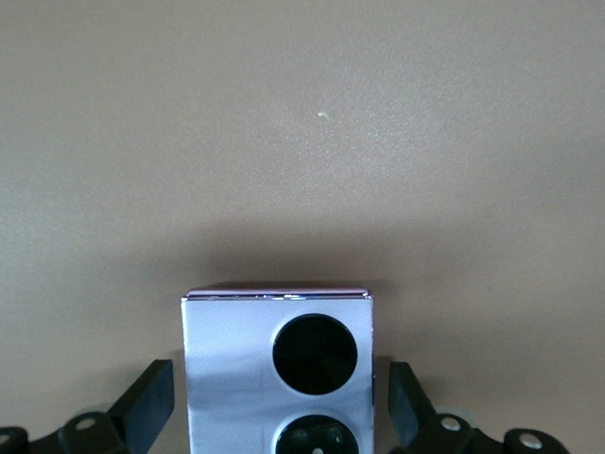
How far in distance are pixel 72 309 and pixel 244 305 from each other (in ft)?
0.26

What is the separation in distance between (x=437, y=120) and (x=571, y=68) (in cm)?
5.4

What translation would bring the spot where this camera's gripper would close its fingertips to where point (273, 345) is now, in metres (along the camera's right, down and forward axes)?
(-0.001, -0.020, -0.029)

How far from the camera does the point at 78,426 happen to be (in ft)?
0.34

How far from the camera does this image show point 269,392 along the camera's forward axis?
0.14 m

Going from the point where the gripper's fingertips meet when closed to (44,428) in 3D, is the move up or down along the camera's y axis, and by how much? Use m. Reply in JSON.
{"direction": "down", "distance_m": 0.025}

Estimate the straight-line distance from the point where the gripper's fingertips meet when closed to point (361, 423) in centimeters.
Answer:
4.3

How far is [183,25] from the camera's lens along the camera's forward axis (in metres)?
0.14

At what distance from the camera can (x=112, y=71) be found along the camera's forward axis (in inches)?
5.78

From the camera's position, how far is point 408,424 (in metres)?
0.12

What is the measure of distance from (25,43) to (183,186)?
0.09 m

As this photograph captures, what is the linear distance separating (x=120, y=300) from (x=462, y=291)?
0.466 feet

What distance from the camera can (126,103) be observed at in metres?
0.15

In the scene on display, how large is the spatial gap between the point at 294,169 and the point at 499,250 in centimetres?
8.8

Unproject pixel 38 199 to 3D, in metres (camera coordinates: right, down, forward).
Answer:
(-0.112, -0.013, 0.152)

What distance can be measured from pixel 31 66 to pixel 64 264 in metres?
0.08

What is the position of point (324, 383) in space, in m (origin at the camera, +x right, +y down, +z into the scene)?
(0.007, 0.056, 0.134)

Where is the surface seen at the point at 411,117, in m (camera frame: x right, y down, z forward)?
(0.042, -0.044, 0.143)

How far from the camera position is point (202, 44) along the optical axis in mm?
145

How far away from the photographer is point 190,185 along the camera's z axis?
0.489 feet

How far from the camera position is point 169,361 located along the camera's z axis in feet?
0.48

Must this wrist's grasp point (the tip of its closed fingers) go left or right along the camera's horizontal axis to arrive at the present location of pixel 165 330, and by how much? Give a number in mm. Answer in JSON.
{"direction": "left", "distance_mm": 49}
